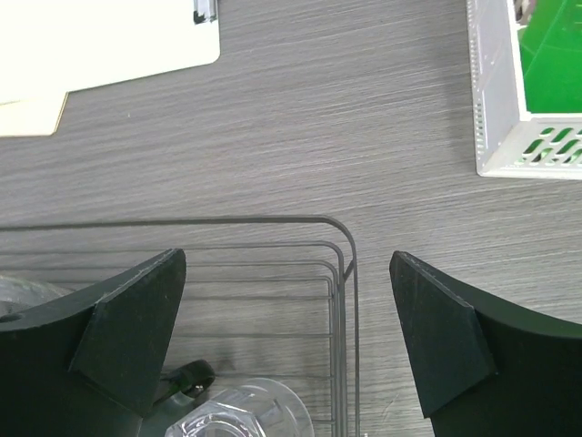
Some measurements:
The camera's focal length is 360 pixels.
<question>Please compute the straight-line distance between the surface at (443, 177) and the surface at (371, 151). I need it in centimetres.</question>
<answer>7.1 cm</answer>
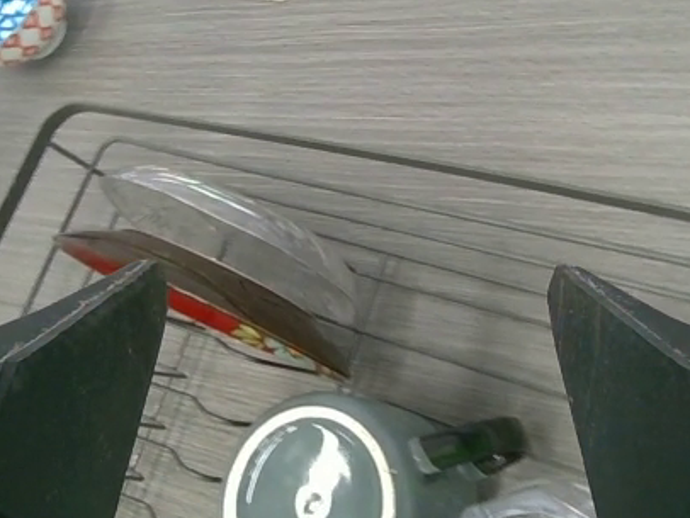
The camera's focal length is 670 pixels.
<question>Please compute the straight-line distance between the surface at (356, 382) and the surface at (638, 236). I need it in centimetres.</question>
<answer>17.0 cm</answer>
